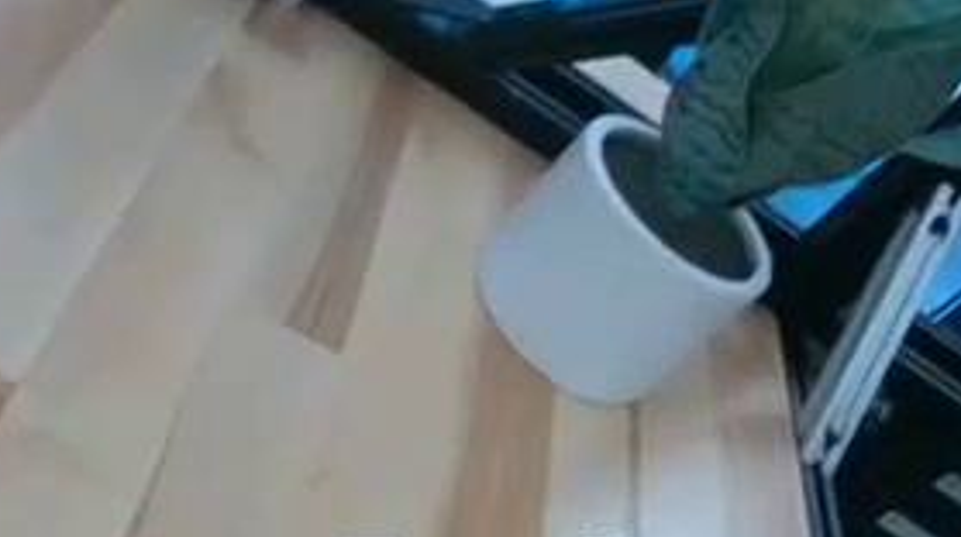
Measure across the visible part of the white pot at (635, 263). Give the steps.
Actual span ≈ 8.9 cm
Opposite edges: (531, 192), (702, 342)
Span in pixels = √((702 − 531)² + (342 − 192)²) = 227 px
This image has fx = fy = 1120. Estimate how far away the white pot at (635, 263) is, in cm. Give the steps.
Depth = focal length × actual span ÷ span in pixels = 1120 × 8.9 ÷ 227 = 43.9 cm
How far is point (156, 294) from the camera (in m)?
0.36
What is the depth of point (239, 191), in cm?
41.0
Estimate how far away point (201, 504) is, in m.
0.32
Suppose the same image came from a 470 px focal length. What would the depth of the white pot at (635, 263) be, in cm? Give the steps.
Depth = focal length × actual span ÷ span in pixels = 470 × 8.9 ÷ 227 = 18.4 cm
